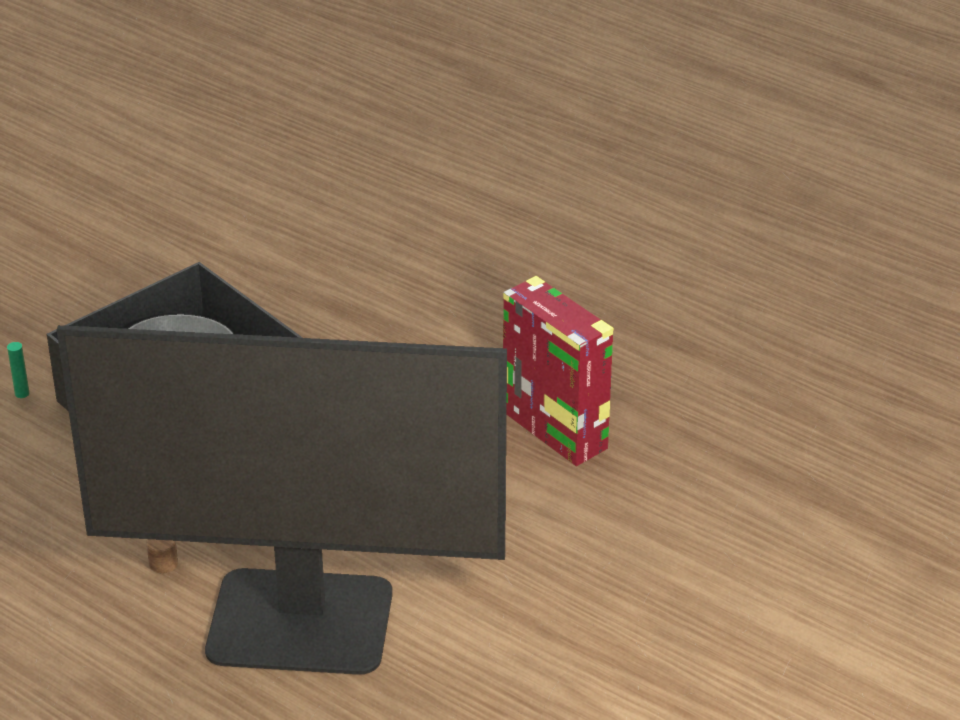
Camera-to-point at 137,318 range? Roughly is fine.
The point at 137,318 sits about 3.2 meters away.
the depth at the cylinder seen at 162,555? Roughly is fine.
Its depth is about 2.9 meters.
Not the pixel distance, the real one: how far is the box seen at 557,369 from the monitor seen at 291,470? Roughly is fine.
It's about 0.5 meters.
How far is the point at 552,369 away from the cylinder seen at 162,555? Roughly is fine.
0.6 meters
